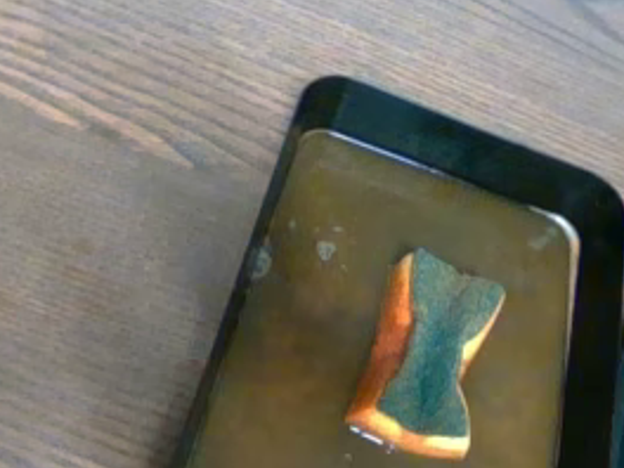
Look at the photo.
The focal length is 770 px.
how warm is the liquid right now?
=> i can't tell its temperature from a photo.
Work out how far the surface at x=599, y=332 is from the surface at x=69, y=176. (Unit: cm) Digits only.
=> 28.0
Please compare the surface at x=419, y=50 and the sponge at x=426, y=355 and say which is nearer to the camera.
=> sponge at x=426, y=355
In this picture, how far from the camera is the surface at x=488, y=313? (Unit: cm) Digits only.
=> 37.2
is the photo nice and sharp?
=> no, it looks a bit soft and low-res.
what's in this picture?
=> a green and orange sponge sits in a black tray of murky brownish liquid on a wood-grain surface.
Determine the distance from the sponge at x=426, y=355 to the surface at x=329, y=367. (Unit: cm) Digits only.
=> 4.8
